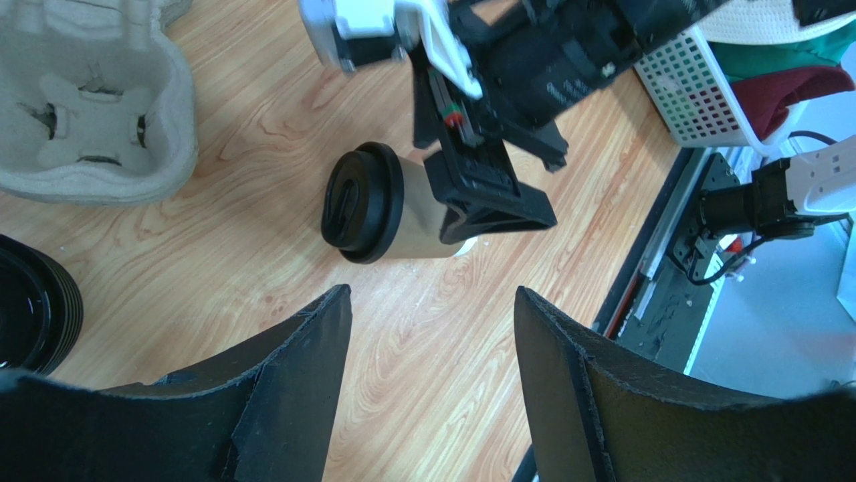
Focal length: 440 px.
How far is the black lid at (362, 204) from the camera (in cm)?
31.3
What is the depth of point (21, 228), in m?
0.263
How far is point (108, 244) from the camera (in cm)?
28.2
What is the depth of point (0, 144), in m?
0.221
